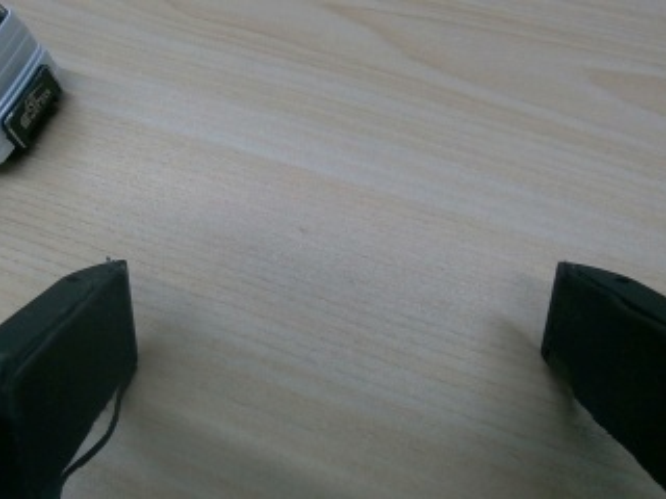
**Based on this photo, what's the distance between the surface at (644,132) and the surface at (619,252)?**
0.045m

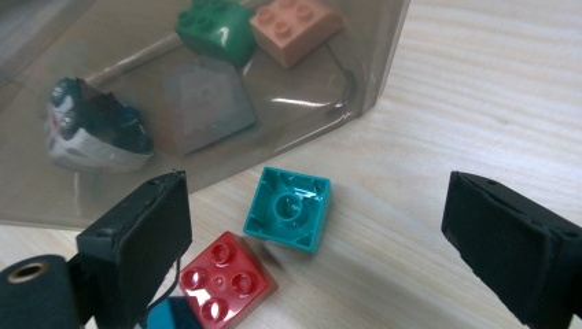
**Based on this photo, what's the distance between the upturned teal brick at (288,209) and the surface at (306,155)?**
0.038m

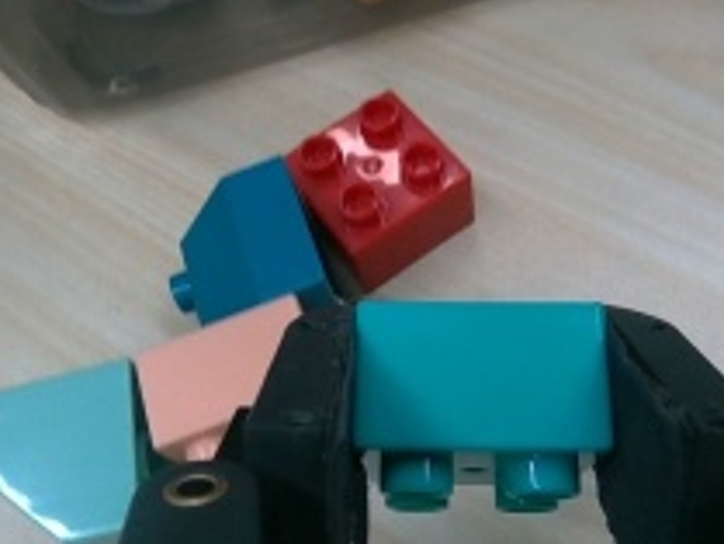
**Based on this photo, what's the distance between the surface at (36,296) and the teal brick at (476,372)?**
0.135m

